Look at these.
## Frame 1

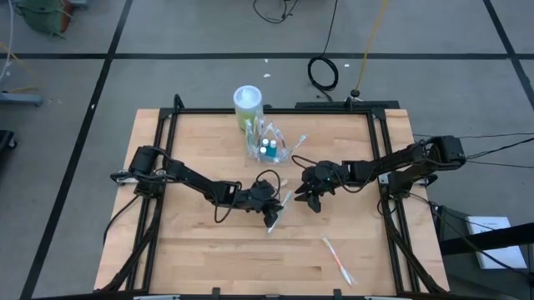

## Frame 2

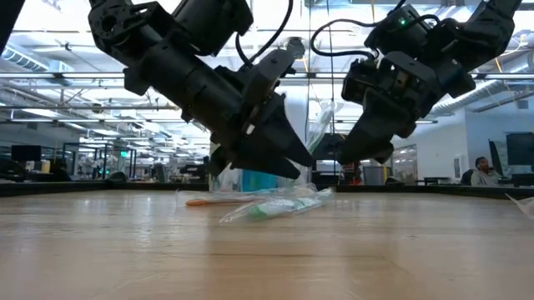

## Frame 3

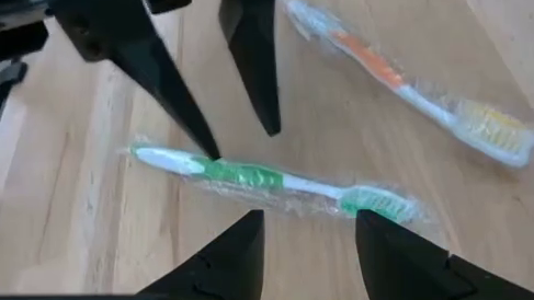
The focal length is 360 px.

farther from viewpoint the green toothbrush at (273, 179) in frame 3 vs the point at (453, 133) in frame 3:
the green toothbrush at (273, 179) in frame 3
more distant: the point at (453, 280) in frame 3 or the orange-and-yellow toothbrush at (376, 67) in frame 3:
the orange-and-yellow toothbrush at (376, 67) in frame 3
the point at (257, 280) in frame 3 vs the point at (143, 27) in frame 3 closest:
the point at (257, 280) in frame 3
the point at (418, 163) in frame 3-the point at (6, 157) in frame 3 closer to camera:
the point at (418, 163) in frame 3
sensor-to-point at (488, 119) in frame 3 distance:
15.0 centimeters
